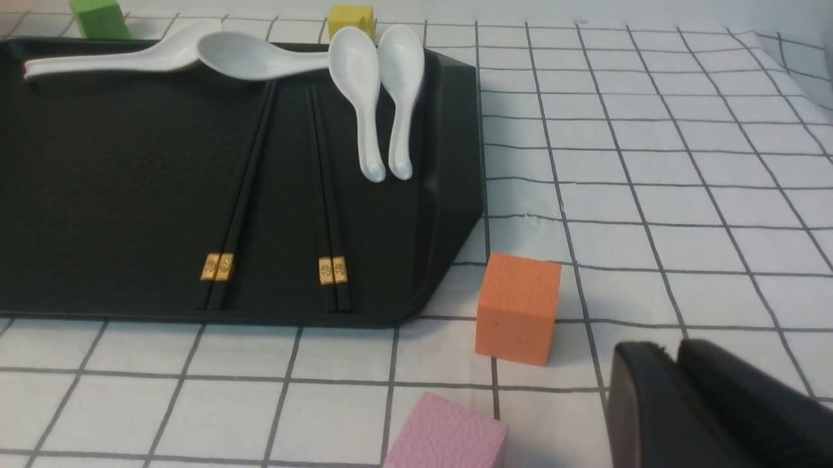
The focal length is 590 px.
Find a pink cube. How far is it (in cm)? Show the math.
Pixel: (446, 431)
Endpoints: (399, 430), (507, 430)
Size in pixels = 507 - 399 = 108 px
Actual size ≈ 3.8 cm
Distance = focal length · actual size / size in pixels = 590 · 3.8 / 108 = 20.8 cm
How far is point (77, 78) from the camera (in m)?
0.444
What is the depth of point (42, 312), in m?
0.279
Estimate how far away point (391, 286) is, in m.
0.297
